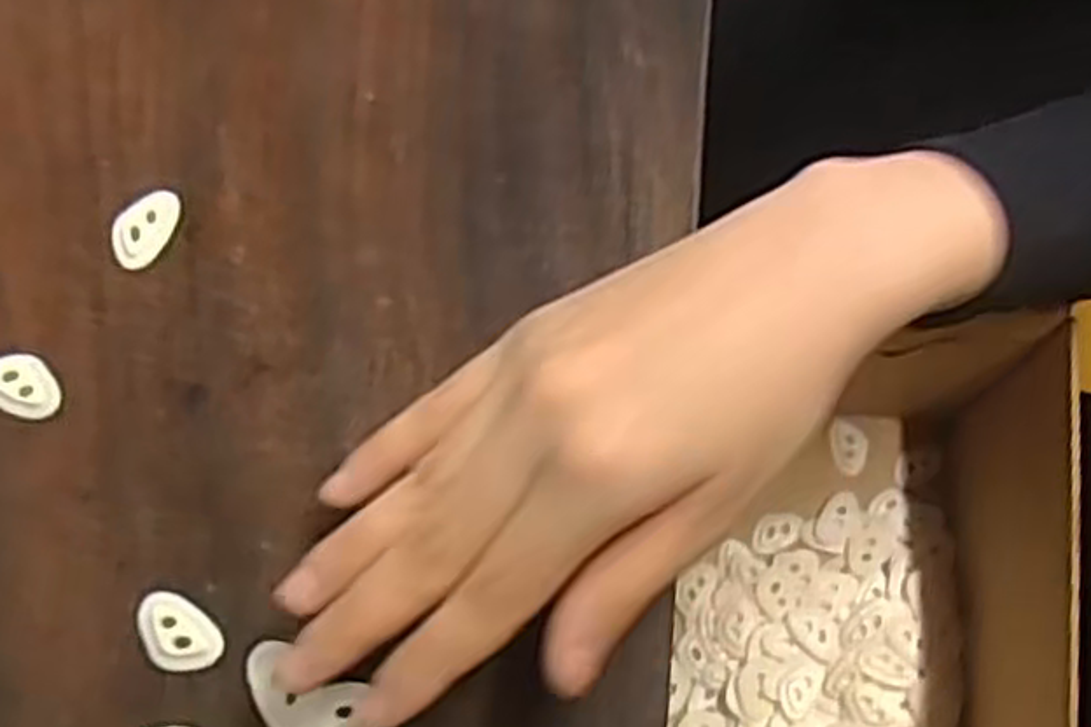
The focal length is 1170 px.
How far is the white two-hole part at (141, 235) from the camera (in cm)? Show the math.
Opposite edges: (176, 193), (119, 267)
Physical size: about 2.8 cm
Apparent size = sqrt((176 - 119)^2 + (267 - 193)^2) = 93 px
Depth = focal length * physical size / apparent size = 1170 * 2.8 / 93 = 35.2 cm
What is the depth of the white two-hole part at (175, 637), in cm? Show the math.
Opposite edges: (137, 632), (222, 632)
Physical size: about 2.3 cm
Apparent size = 222 - 137 = 85 px
Depth = focal length * physical size / apparent size = 1170 * 2.3 / 85 = 31.7 cm
